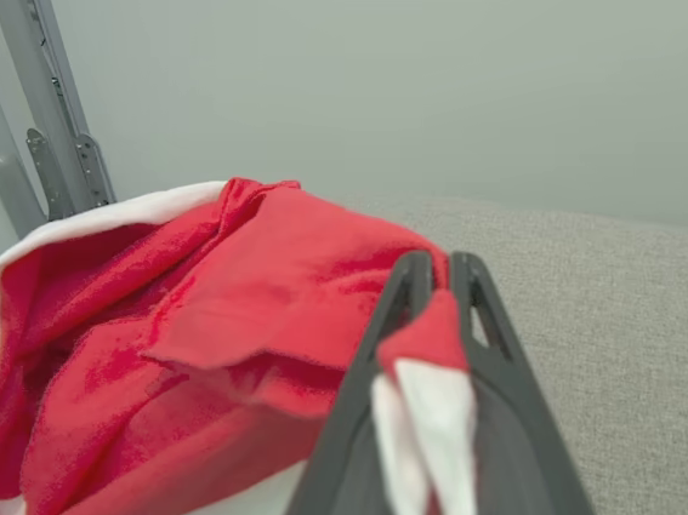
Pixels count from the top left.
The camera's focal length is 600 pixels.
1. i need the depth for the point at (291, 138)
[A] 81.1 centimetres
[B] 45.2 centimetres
[A] 81.1 centimetres
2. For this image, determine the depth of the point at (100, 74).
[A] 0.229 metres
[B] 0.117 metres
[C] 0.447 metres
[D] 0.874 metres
[D] 0.874 metres
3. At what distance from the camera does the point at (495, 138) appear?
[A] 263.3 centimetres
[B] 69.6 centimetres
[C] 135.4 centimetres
[B] 69.6 centimetres
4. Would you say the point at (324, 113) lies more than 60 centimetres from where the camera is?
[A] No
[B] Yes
[B] Yes
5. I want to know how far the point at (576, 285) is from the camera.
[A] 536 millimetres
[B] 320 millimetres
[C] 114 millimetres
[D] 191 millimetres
[B] 320 millimetres
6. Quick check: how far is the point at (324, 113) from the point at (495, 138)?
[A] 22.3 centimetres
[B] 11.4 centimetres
[A] 22.3 centimetres
